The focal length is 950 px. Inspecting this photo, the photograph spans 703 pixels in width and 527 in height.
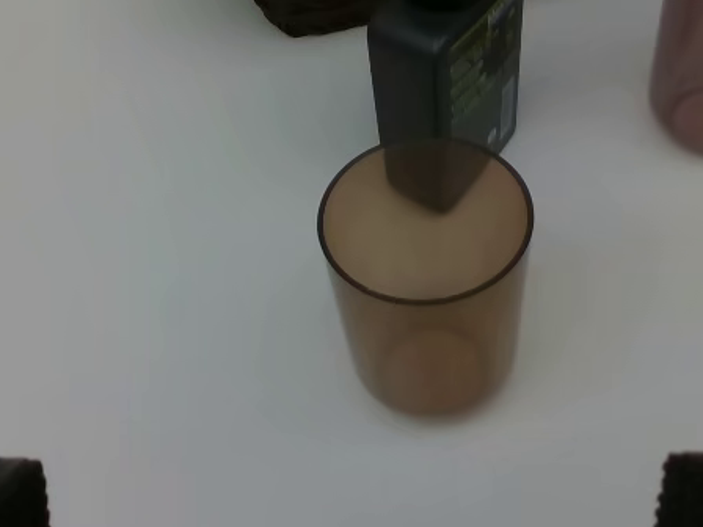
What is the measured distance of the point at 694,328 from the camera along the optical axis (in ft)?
1.278

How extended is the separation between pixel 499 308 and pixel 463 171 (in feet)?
0.170

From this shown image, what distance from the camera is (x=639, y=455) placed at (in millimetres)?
362

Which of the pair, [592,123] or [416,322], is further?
[592,123]

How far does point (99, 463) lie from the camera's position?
14.94 inches

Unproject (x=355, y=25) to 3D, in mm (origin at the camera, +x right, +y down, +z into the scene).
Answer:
(2, -126, 504)

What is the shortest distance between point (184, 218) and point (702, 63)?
0.233m

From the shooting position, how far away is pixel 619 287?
40.4 cm

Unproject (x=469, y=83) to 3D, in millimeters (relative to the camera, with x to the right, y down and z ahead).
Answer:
(47, -72, 383)

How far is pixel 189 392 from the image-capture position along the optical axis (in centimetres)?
39.4

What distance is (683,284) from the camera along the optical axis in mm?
402

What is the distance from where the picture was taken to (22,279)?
43.4cm

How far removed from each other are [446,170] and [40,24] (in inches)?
11.97

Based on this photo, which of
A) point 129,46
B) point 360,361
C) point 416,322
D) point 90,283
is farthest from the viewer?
point 129,46

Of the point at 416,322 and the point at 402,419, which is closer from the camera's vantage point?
the point at 416,322

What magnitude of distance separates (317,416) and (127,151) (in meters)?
0.177

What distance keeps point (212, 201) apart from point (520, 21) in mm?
161

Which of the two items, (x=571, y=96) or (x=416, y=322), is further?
(x=571, y=96)

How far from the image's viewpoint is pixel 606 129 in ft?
1.482

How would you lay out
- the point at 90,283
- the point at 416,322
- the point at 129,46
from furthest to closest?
the point at 129,46, the point at 90,283, the point at 416,322

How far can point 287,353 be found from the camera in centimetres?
39.9

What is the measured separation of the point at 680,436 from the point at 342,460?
4.98 inches

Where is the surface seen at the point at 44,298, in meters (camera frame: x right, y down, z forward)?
(-0.138, 0.016, 0.427)
